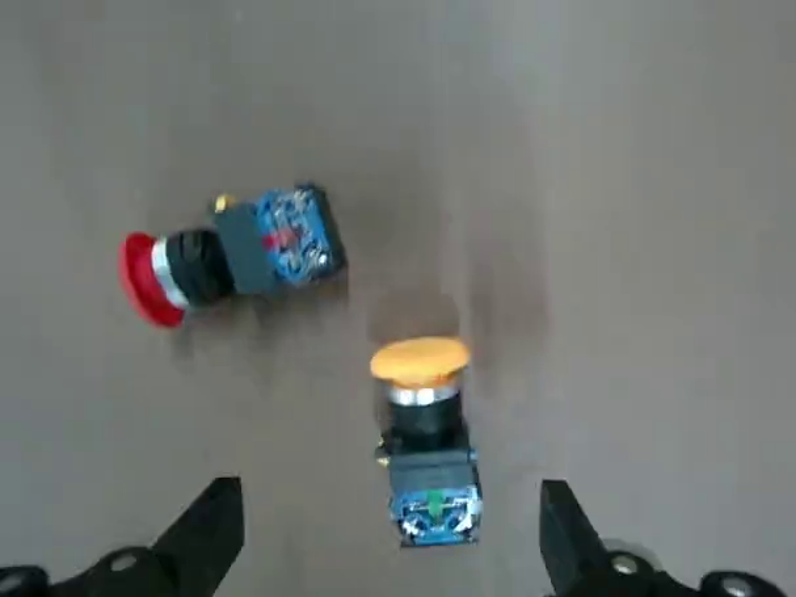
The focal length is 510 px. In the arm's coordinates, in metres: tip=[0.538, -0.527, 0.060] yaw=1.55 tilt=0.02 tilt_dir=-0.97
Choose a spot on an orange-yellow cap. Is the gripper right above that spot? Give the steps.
Orange-yellow cap: pixel (424, 361)
Going straight down, the gripper lands at: (401, 452)
Error right in the image: about 0.008 m
Error up in the image: about 0.032 m
Image right, in the arm's axes = (cos(yaw), sin(yaw)) = (cos(1.55), sin(1.55)) = (0.021, 1.000)
Image up, in the arm's axes = (-sin(yaw), cos(yaw)) = (-1.000, 0.021)
Move = error right * image right + error up * image up = 0.008 * (0.021, 1.000) + 0.032 * (-1.000, 0.021) = (-0.032, 0.009) m
New position = tip + move = (0.538, -0.527) + (-0.032, 0.009) = (0.506, -0.518) m
Distance to move = sqrt((-0.032)^2 + 0.009^2) = 0.033 m
Lined up (within 0.02 m)? 0.033 >= 0.02, so no
